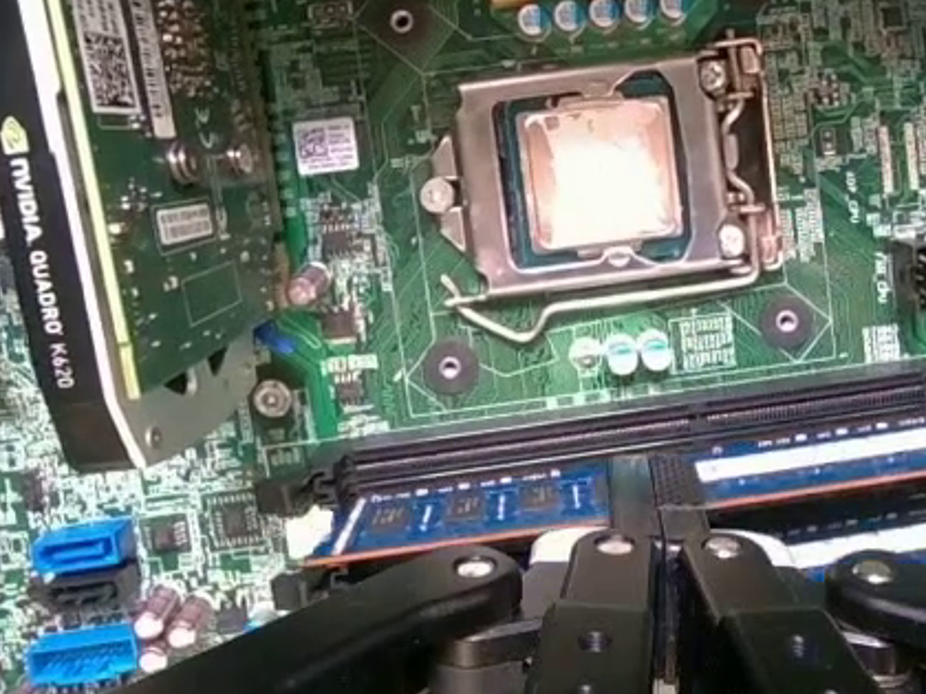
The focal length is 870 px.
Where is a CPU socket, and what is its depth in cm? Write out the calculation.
Location: (600, 177)
Opposite edges: (440, 221), (771, 165)
Apparent span = sqrt((771 - 440)^2 + (221 - 165)^2) = 336 px
True span: about 7.2 cm
Depth = focal length * true span / apparent span = 870 * 7.2 / 336 = 18.6 cm
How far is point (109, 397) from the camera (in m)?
0.118
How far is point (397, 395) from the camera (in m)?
0.190
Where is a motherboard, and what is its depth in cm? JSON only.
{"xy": [501, 40], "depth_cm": 18.5}
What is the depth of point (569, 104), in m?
0.183
